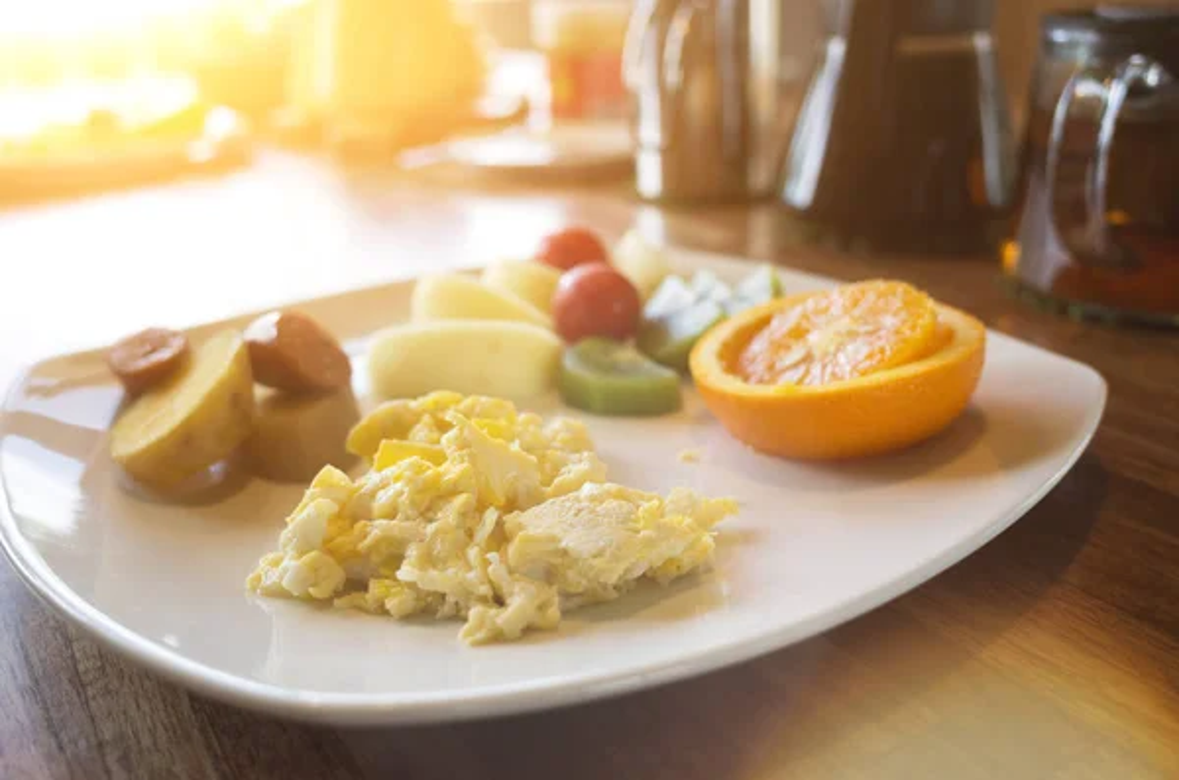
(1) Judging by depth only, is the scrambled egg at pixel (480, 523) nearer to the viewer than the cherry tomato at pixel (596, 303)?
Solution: yep
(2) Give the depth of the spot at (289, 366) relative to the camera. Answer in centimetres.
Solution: 46.3 centimetres
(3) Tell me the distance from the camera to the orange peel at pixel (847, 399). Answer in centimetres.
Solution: 42.6 centimetres
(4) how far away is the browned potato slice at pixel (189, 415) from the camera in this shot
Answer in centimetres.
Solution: 43.9 centimetres
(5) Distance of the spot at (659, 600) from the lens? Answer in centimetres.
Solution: 37.2 centimetres
